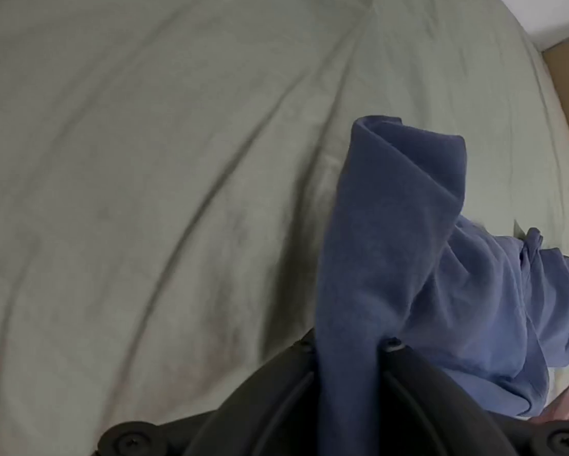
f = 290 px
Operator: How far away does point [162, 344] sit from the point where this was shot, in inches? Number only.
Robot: 4.4
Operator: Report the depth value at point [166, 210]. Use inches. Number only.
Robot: 4.8
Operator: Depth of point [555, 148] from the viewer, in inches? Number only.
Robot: 16.4
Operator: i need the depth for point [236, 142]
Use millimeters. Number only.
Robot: 140
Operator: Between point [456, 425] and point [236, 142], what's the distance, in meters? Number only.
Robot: 0.140
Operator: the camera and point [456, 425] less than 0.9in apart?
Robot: no
